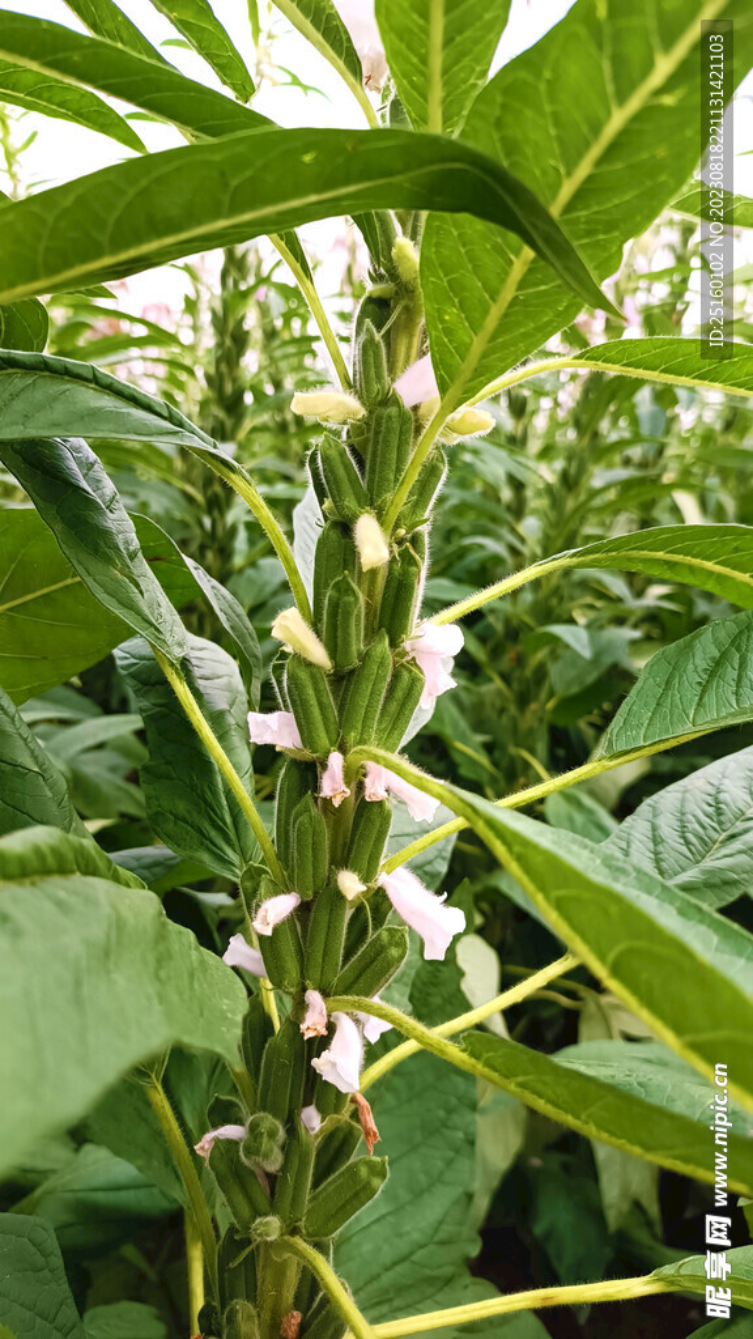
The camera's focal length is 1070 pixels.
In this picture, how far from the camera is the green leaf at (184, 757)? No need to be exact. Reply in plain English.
The green leaf at (184, 757) has a depth from the camera of 27 cm.
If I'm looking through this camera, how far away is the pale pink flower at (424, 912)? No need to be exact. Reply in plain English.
The distance from the camera to the pale pink flower at (424, 912) is 22 cm.
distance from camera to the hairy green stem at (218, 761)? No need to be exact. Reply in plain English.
The depth of the hairy green stem at (218, 761) is 23 cm.
